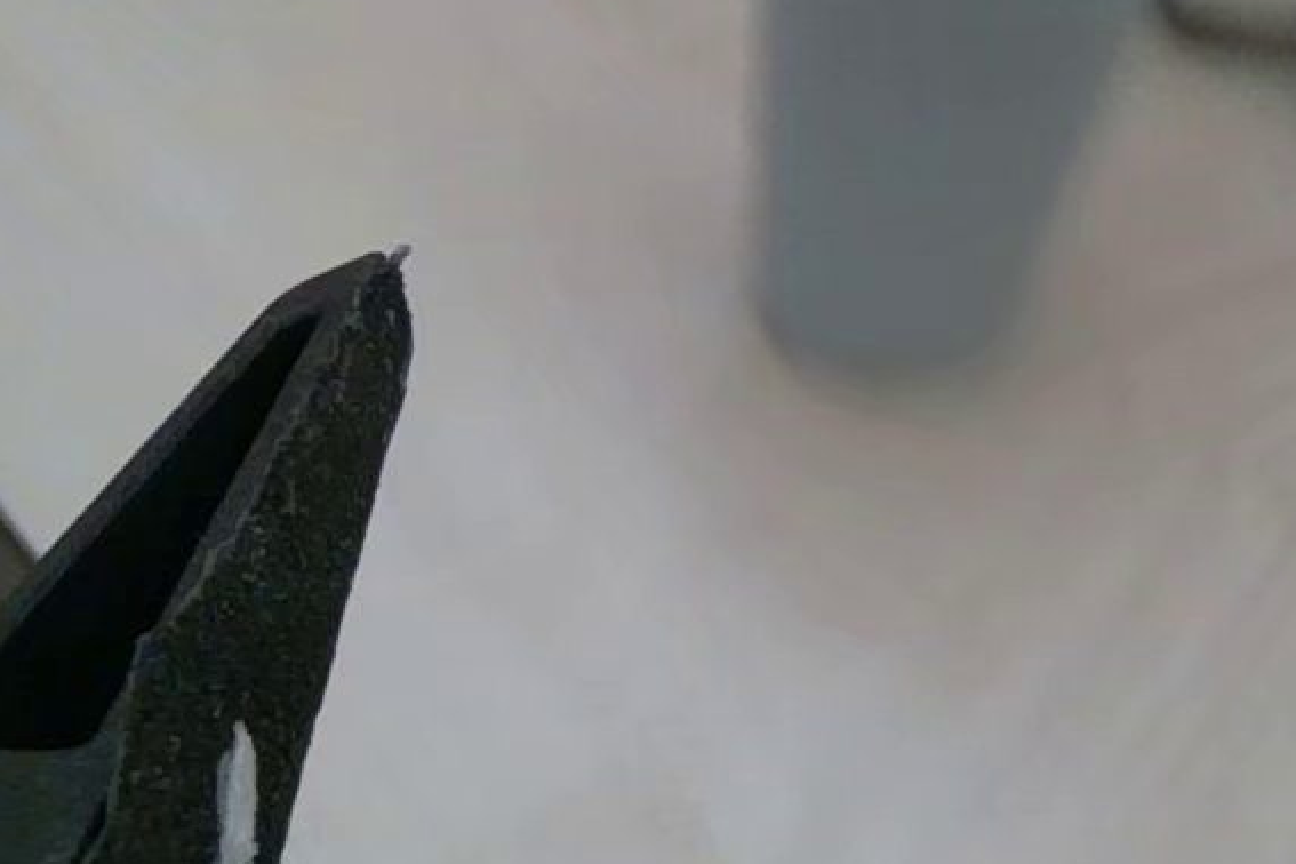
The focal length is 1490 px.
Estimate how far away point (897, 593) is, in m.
0.280
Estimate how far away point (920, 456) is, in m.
0.306
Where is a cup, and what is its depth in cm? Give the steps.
Location: (940, 74)
Edges: (760, 50), (1113, 68)
Size in the image = sqrt((1113 - 760)^2 + (68 - 50)^2) = 353 px
Real size ≈ 6.5 cm
Depth = focal length * real size / size in the image = 1490 * 6.5 / 353 = 27.4 cm
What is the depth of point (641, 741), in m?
0.250
